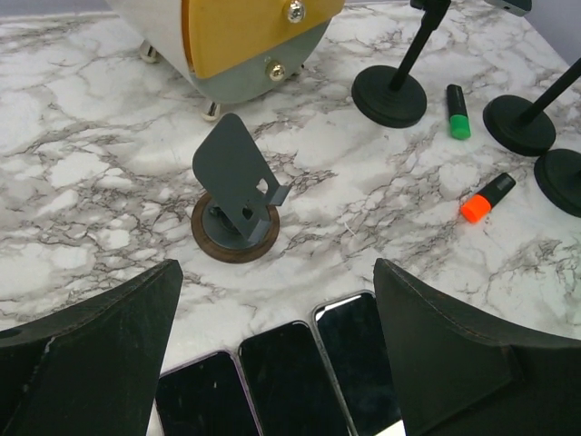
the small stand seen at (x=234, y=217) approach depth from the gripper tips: 4.6 inches
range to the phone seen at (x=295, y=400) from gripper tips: 8.2 inches
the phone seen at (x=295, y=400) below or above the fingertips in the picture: below
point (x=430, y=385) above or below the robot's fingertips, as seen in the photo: below
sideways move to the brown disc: 2.5 inches left
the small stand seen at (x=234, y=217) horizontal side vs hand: left
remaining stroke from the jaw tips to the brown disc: 5.0 inches
